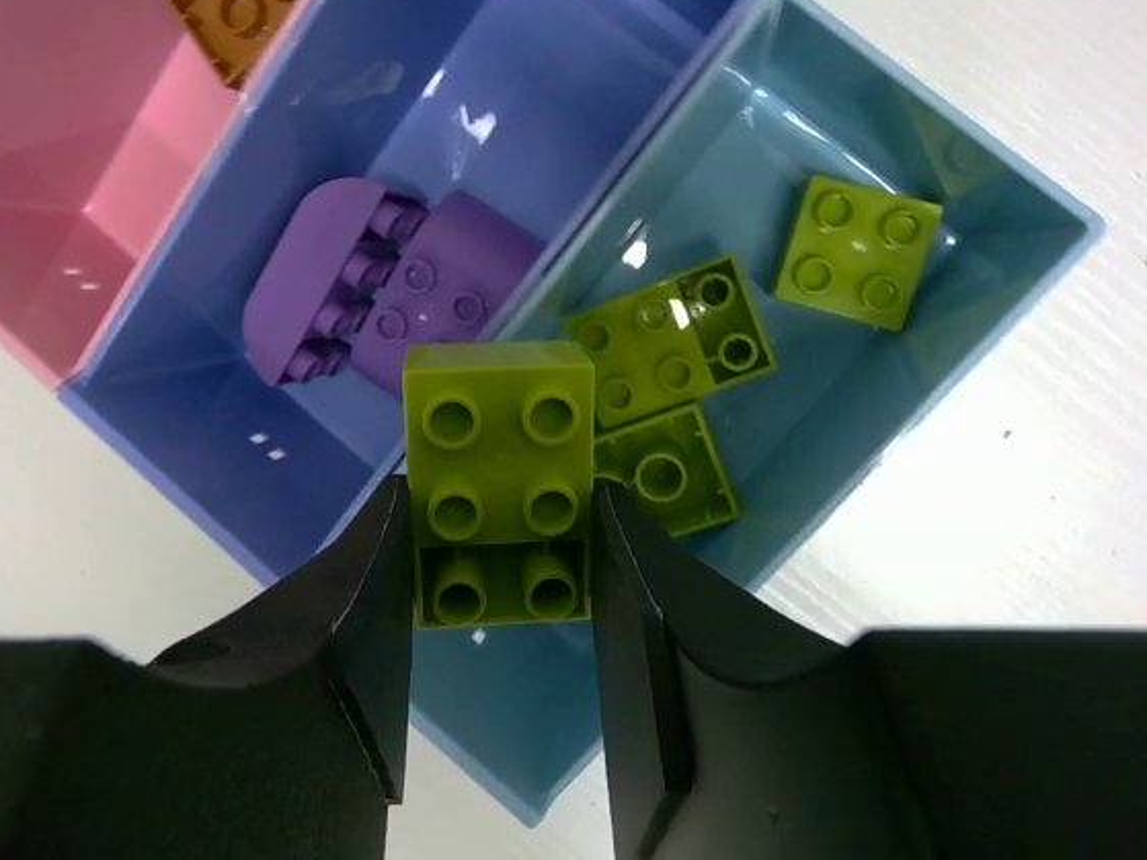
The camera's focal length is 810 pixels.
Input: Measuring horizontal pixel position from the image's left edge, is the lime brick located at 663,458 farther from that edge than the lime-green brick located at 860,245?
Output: no
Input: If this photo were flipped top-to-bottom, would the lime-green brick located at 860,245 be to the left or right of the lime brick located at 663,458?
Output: right
